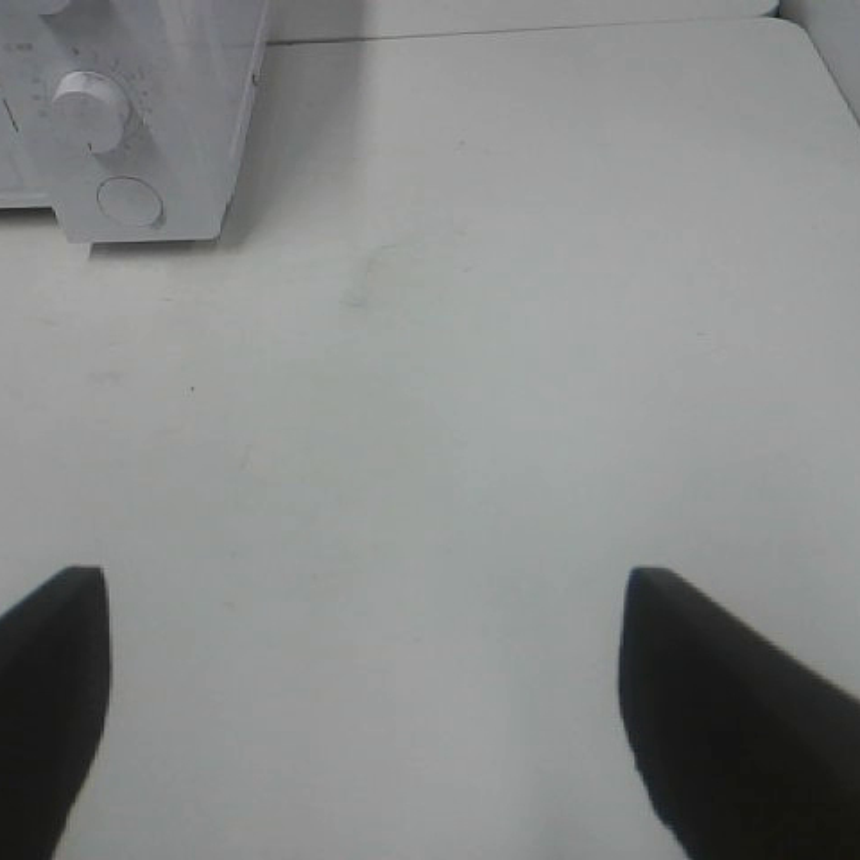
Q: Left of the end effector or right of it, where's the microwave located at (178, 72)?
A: Left
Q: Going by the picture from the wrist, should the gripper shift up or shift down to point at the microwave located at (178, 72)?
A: Up
